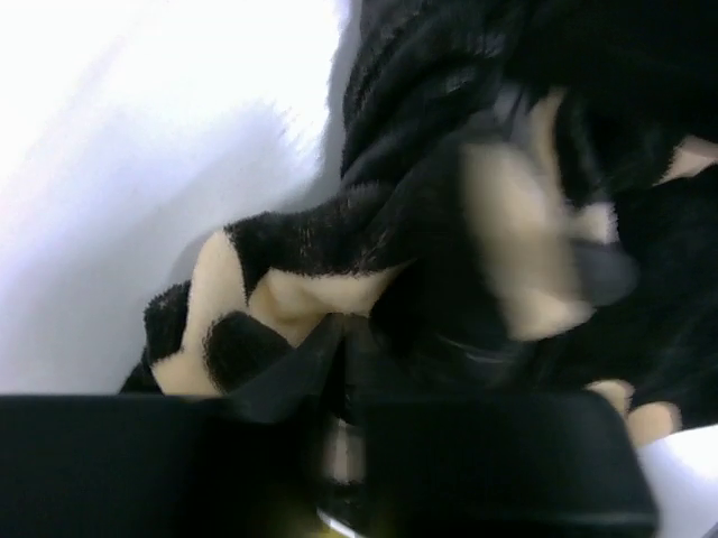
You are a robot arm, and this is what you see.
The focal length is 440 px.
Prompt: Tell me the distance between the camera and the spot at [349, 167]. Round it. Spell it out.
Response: Fourteen centimetres

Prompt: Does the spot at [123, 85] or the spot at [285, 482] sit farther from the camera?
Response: The spot at [123, 85]

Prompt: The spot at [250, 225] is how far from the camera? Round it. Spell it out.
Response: Thirteen centimetres

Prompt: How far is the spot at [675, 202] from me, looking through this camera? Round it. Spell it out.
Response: Eighteen centimetres

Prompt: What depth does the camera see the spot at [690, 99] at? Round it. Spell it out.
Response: Twelve centimetres

